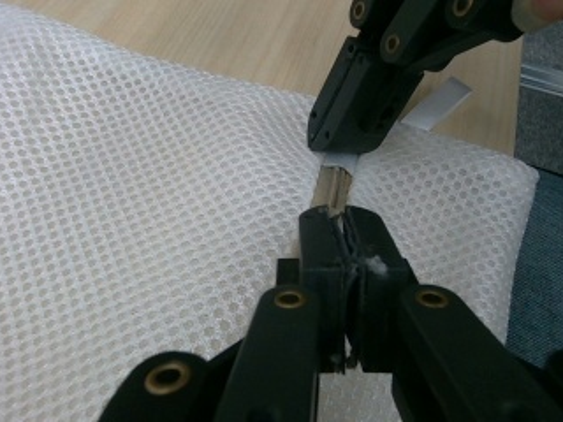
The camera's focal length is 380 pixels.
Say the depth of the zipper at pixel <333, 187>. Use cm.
13.8 centimeters.
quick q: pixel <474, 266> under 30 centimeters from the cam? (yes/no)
Yes.
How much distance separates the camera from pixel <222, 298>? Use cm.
12.3 centimeters.
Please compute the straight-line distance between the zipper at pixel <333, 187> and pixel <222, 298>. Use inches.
2.1 inches.
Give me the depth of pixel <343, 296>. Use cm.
7.8 centimeters.
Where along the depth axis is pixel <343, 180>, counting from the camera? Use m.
0.140 meters.
